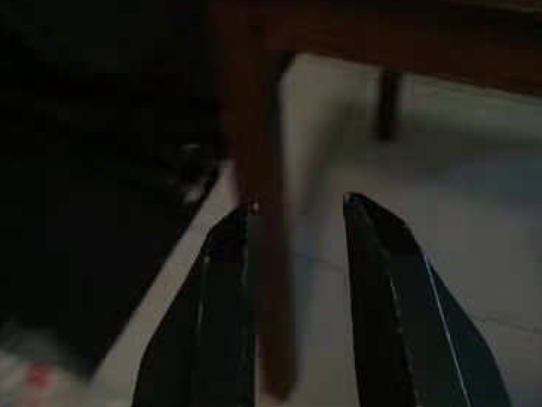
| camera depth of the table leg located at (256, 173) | 22.2 inches |
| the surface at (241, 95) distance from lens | 19.5 inches |
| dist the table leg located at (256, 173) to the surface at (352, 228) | 18.3 inches |
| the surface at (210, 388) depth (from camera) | 2.8 inches |
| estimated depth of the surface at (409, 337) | 3.0 inches |
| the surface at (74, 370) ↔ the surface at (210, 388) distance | 36.4 inches |
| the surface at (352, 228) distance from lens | 4.0 inches |
